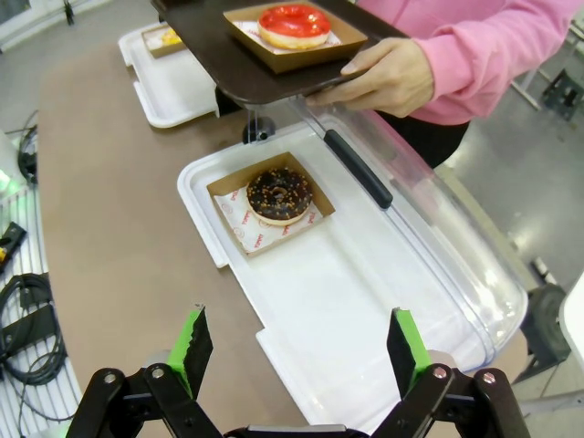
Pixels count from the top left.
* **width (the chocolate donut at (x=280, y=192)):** 0.092 m.
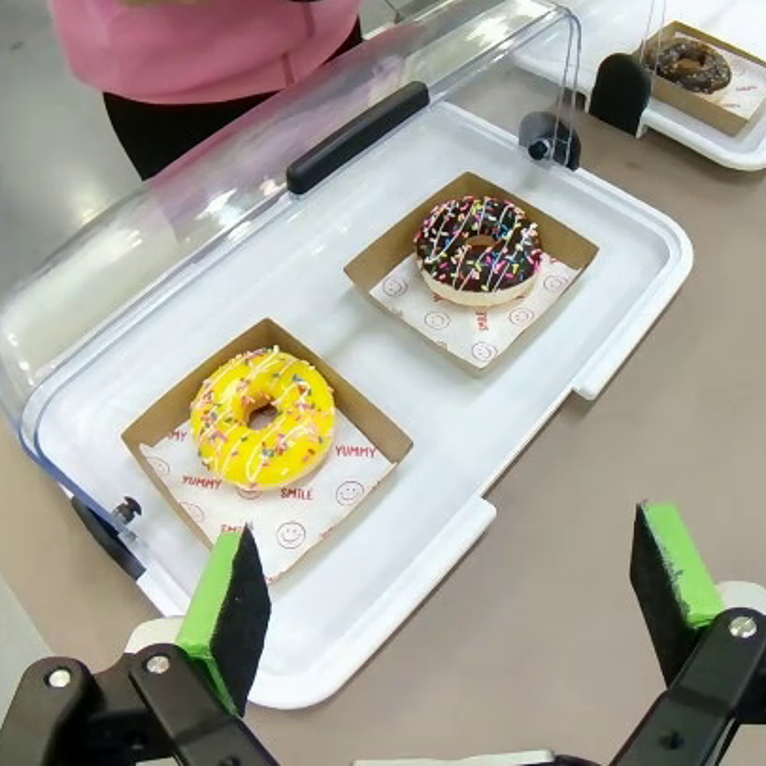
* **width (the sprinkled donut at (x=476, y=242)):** 0.090 m.
